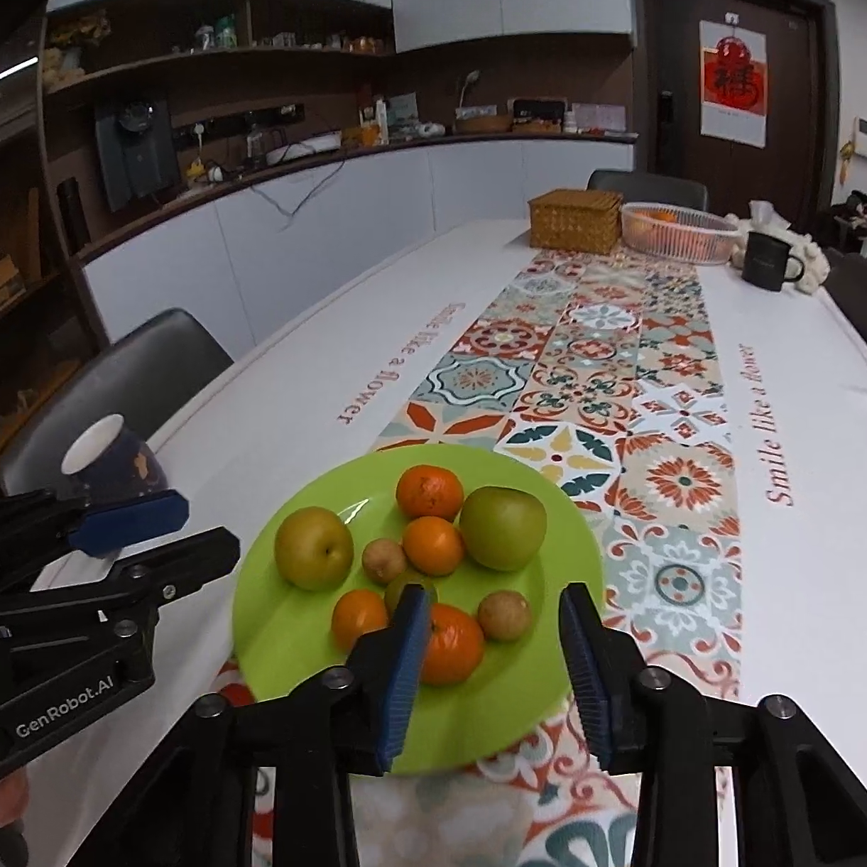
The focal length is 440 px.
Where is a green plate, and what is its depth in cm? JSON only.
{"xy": [284, 641], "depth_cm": 21.6}
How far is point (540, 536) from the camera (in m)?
0.234
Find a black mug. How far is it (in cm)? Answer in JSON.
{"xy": [765, 253], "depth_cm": 58.1}
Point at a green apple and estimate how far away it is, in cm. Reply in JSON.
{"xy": [501, 522], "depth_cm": 22.8}
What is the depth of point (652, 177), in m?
1.005
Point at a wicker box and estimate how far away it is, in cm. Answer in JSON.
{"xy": [580, 221], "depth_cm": 69.0}
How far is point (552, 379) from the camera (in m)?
0.409
